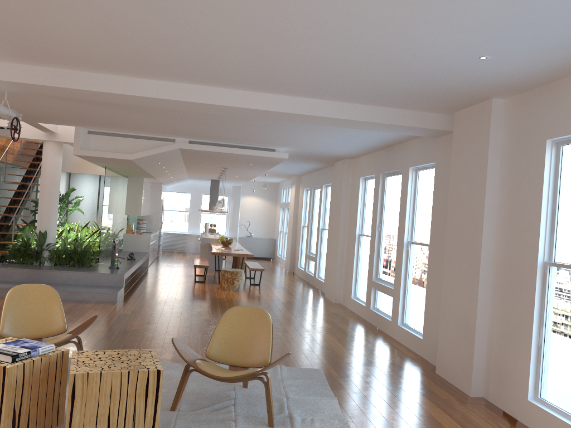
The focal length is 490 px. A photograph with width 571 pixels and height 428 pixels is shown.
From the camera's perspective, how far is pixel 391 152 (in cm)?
733

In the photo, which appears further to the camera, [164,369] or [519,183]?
[164,369]

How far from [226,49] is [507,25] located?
6.52ft

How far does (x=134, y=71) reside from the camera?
15.1ft

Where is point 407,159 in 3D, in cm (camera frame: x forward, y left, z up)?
(675, -166, 74)

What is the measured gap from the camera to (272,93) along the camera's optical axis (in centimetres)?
507

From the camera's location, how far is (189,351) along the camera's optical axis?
3.92m

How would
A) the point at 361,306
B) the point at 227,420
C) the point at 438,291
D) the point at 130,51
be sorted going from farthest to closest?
the point at 361,306 > the point at 438,291 > the point at 130,51 > the point at 227,420

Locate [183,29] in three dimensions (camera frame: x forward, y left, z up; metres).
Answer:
(3.46, 0.71, 1.29)

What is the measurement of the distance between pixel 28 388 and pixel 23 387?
46 mm

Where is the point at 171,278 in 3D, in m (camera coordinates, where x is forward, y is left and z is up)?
(10.91, 2.52, -1.42)

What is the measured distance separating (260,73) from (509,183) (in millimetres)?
2455

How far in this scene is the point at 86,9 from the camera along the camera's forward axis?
3.23 meters

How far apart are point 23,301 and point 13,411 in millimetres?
1720

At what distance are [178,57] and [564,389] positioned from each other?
400 centimetres

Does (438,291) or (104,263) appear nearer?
(438,291)

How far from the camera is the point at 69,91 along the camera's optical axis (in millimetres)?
4888

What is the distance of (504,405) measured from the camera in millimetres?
4310

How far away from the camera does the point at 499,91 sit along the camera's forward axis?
4395 millimetres

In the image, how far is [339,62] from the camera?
3.92 m

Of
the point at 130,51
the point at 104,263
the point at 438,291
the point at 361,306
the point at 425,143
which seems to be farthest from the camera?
the point at 104,263

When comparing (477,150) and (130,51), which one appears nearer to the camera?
(130,51)

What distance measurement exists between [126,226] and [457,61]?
35.7 ft
